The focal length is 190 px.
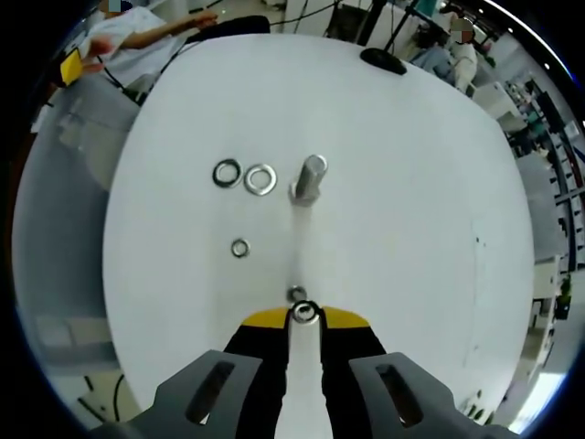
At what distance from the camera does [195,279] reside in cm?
17.3

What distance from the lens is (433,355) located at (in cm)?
18.7

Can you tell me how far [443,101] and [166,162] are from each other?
58.4cm

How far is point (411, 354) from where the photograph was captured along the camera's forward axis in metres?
0.184

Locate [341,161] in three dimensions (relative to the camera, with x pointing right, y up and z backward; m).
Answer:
(0.052, 0.074, -0.221)

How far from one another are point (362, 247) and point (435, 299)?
143 millimetres

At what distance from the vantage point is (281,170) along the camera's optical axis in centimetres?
20.8

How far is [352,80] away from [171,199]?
1.105 ft

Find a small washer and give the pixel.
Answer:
(304, 312)

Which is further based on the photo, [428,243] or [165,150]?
[428,243]

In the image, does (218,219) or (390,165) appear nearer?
(218,219)

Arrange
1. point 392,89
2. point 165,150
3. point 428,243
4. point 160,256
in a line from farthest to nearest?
point 392,89 > point 428,243 > point 165,150 > point 160,256

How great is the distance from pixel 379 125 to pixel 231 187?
0.225m

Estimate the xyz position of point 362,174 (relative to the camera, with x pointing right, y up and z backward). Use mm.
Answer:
(78, 60, -221)

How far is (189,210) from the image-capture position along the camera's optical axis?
186mm

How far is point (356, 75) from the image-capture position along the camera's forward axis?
0.269 metres

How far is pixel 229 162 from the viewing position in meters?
0.202

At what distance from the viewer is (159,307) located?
0.524 ft
